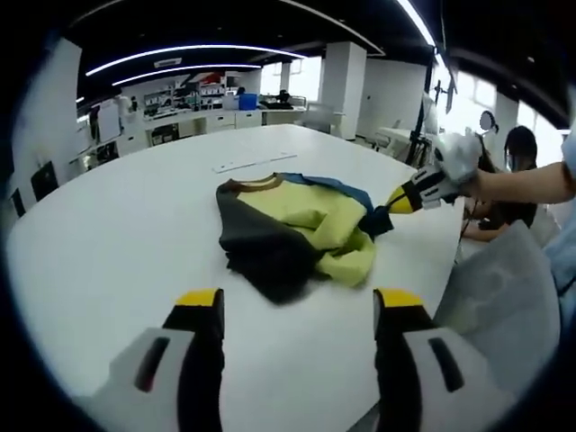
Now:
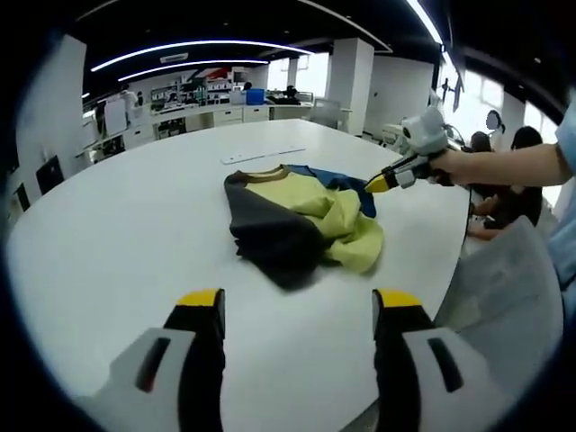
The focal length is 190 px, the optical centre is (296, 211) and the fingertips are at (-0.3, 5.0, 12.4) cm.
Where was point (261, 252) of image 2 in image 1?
[252, 265]
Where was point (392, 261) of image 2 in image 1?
[384, 273]
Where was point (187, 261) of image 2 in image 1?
[179, 273]
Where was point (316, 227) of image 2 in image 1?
[307, 240]
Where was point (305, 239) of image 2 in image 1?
[295, 252]
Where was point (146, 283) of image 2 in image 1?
[139, 292]
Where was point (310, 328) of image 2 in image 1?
[302, 341]
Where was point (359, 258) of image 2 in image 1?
[350, 271]
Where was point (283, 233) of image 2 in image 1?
[273, 246]
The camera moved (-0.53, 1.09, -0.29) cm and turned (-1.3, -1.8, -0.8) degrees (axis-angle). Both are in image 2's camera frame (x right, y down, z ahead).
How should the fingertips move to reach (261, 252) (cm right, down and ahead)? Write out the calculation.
Match in image 1: (252, 265)
Lens distortion: small
With the camera's turn undone = (252, 265) rotated by (1.3, 1.8, 0.8) degrees = (258, 259)
Shift in y = 259 − 252 = 7 px, too small to triangulate
Depth ≈ 23.3 cm
Right of the camera ≈ -4.4 cm
Down from the camera ≈ 5.2 cm
Offset = (right, down, depth) − fingertips = (-4.4, 5.2, 23.3) − (-0.3, 5.0, 12.4) = (-4.1, 0.2, 10.9) cm
Would the fingertips close on that exact spot? no
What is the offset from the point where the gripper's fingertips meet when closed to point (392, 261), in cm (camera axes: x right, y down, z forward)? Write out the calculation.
Match in image 1: (384, 273)
Lens distortion: too large to triangulate
Depth ≈ 25.6 cm
Right of the camera ≈ 14.7 cm
Down from the camera ≈ 7.6 cm
Offset = (right, down, depth) − fingertips = (14.7, 7.6, 25.6) − (-0.3, 5.0, 12.4) = (15.0, 2.6, 13.2) cm
Would the fingertips close on that exact spot? no
